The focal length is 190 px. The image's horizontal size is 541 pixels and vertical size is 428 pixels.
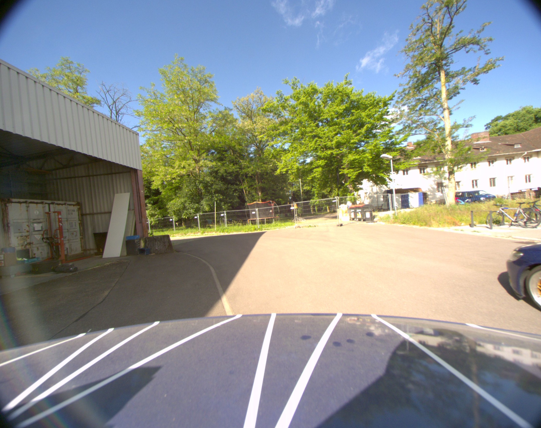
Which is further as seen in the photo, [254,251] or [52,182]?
[52,182]

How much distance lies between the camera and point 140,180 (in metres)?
9.36

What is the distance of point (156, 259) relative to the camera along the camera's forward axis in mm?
8259

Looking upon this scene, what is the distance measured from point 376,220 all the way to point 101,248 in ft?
55.5

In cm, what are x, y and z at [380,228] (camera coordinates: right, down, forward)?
(643, 83, 1117)

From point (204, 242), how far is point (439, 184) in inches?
1542

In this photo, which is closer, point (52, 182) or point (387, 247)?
point (387, 247)

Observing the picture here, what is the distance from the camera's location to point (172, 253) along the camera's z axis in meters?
9.92

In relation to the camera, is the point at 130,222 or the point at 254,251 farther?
the point at 130,222

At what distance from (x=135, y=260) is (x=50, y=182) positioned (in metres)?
5.97

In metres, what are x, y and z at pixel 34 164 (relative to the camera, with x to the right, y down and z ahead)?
(-11.38, -2.40, 9.71)

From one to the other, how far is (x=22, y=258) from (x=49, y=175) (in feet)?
13.2

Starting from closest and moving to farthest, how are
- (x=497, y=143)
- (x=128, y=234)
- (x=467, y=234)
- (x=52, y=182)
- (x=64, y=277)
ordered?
(x=64, y=277) → (x=467, y=234) → (x=128, y=234) → (x=52, y=182) → (x=497, y=143)

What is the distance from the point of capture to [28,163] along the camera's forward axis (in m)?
9.57

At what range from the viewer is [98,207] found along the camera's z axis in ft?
31.1

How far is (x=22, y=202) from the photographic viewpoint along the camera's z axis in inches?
332

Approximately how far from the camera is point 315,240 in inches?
344

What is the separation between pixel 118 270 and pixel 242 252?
14.3ft

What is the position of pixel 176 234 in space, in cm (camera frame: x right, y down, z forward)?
(-984, 212, 2064)

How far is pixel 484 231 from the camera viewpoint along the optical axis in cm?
759

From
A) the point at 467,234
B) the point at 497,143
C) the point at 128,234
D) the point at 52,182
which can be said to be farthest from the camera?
the point at 497,143

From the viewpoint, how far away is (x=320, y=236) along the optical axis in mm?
9850

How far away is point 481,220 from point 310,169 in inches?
613
